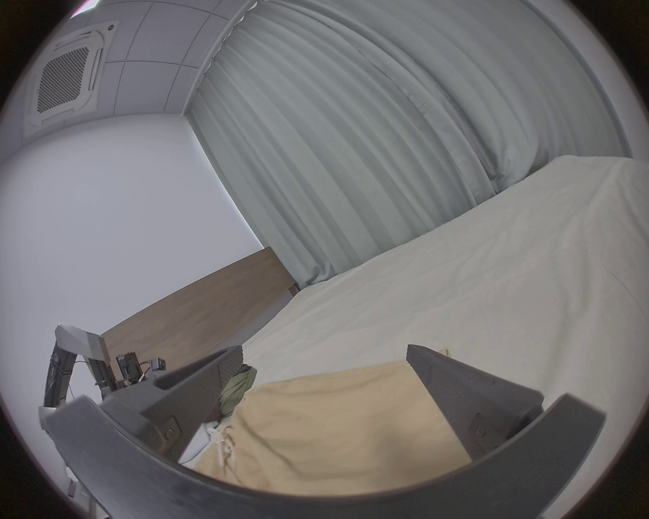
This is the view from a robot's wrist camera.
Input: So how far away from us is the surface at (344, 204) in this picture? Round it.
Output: About 42 inches
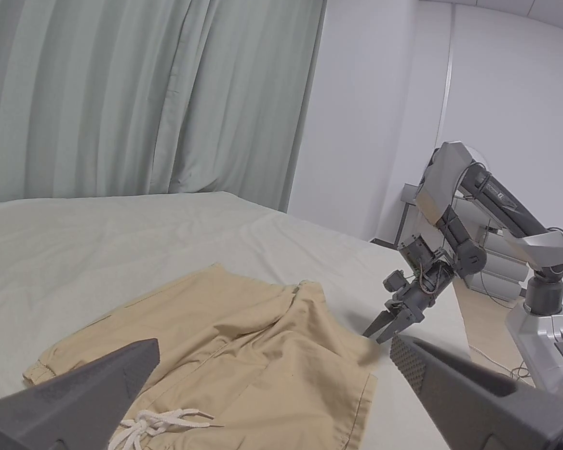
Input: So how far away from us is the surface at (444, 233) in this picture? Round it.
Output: About 17 inches
